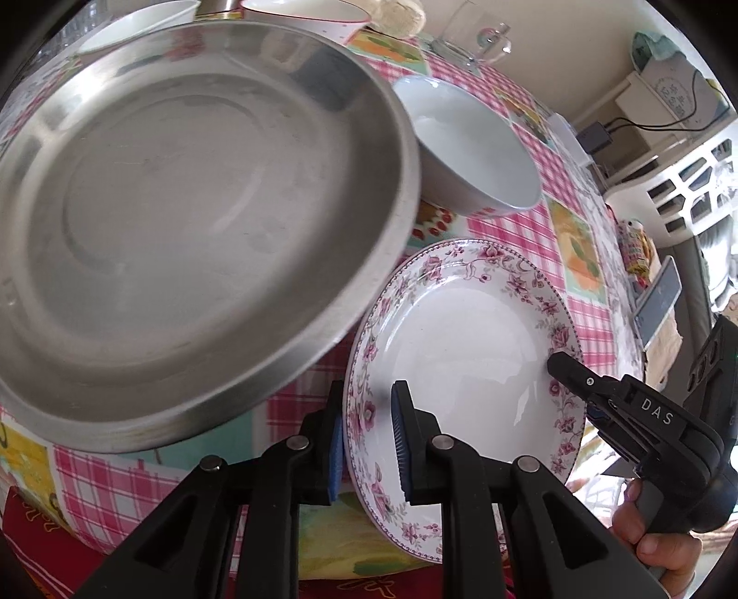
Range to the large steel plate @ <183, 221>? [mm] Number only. 93
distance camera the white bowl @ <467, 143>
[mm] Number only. 171
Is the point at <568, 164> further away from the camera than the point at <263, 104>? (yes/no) Yes.
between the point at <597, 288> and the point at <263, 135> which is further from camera point at <597, 288>
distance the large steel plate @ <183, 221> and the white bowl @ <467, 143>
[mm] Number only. 189
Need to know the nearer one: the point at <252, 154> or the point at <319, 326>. point at <319, 326>
